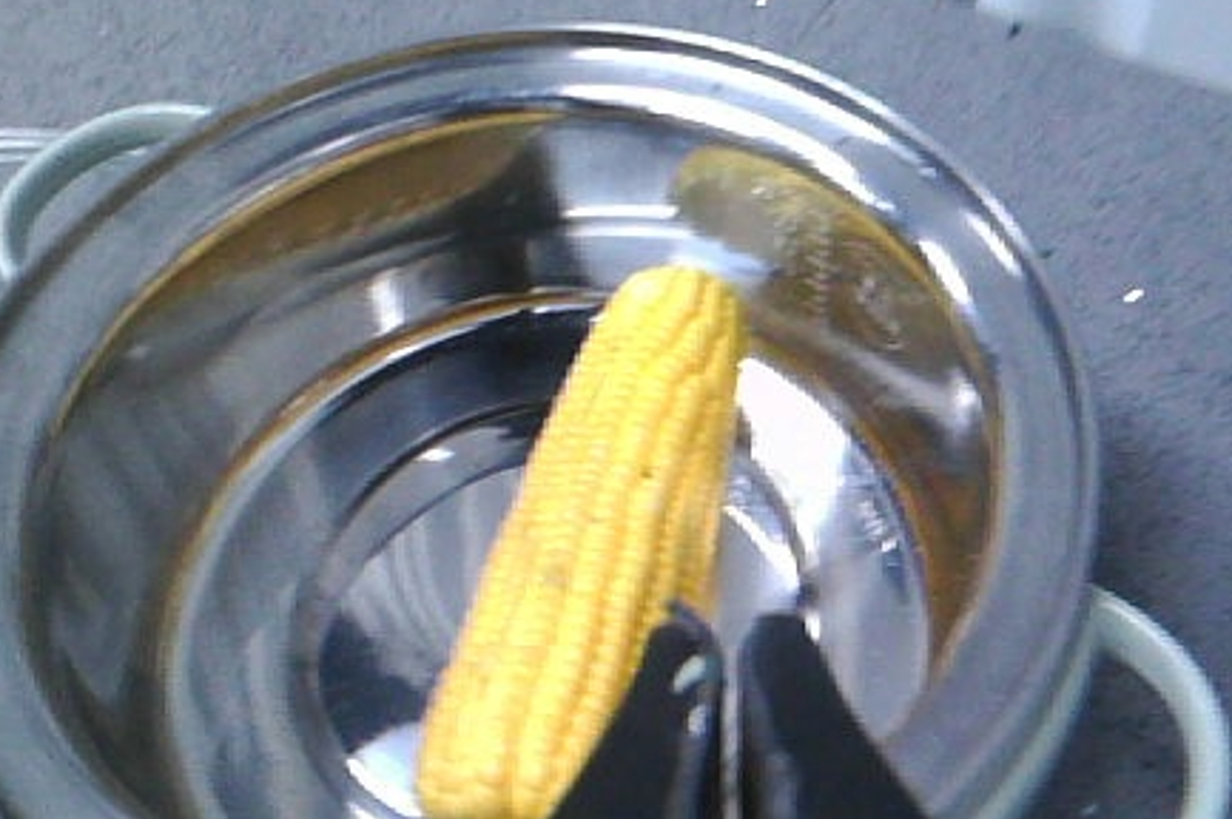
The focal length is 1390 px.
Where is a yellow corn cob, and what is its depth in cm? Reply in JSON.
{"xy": [607, 536], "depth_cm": 31.1}
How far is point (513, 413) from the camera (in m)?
0.40
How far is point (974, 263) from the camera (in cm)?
31.7
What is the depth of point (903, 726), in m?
0.25
